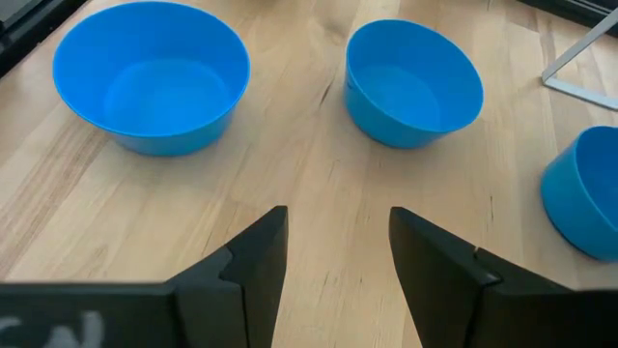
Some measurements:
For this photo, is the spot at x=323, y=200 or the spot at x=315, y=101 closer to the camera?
The spot at x=323, y=200.
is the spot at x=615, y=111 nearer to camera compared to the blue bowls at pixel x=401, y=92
No.
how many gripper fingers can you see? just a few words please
two fingers
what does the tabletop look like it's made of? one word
wood
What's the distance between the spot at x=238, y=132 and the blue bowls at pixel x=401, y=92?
About 166 mm.
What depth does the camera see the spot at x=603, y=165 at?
About 317 mm.
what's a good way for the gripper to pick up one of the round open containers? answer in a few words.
pinch the rim gently
